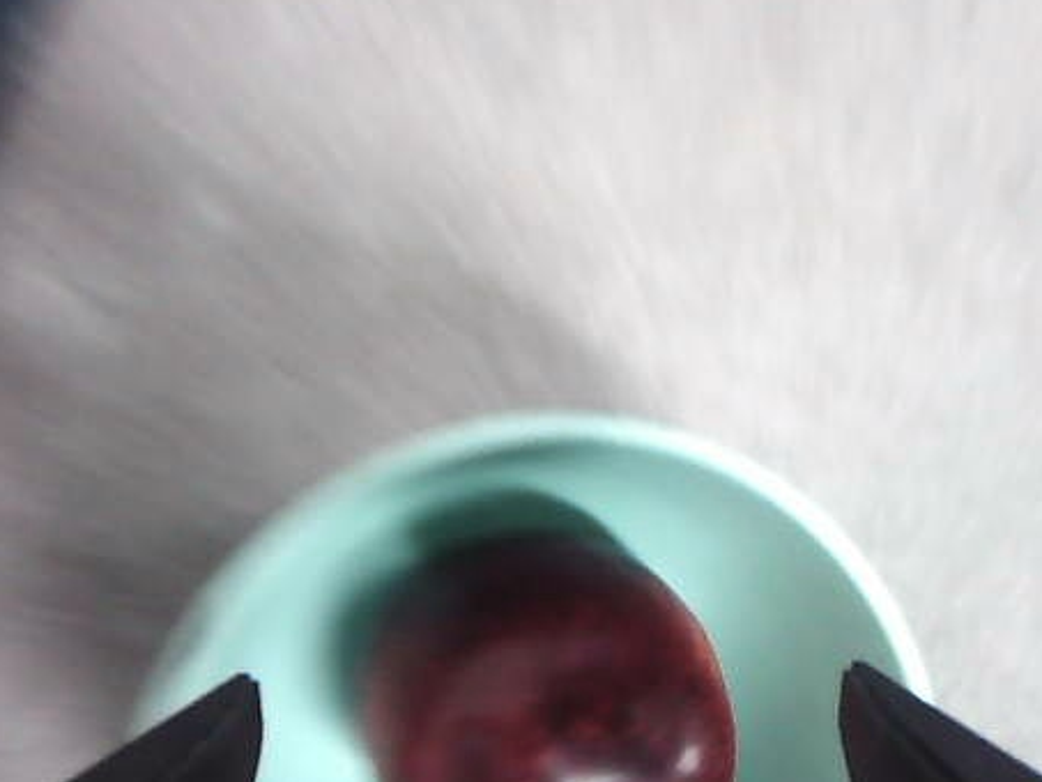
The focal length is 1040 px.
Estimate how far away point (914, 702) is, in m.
0.109
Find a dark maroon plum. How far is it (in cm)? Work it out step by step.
Pixel: (550, 716)
Endpoints: (380, 772), (720, 682)
Apparent size = √((720 − 380)² + (772 − 682)²) = 352 px
True size ≈ 5.3 cm
Distance = focal length × true size ÷ apparent size = 1040 × 5.3 ÷ 352 = 15.7 cm
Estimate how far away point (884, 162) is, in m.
0.209
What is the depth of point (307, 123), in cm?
18.8
